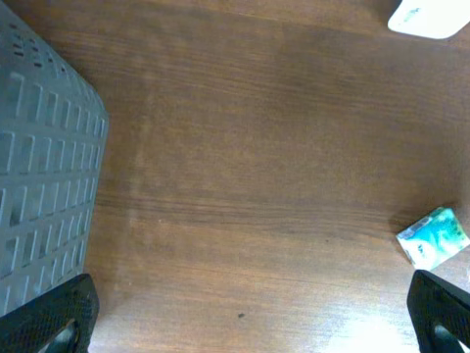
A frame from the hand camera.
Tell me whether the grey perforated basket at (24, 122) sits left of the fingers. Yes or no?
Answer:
Yes
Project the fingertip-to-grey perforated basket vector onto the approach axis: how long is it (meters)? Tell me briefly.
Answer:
0.137 m more.
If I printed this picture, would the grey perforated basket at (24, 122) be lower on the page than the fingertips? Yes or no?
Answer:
No.
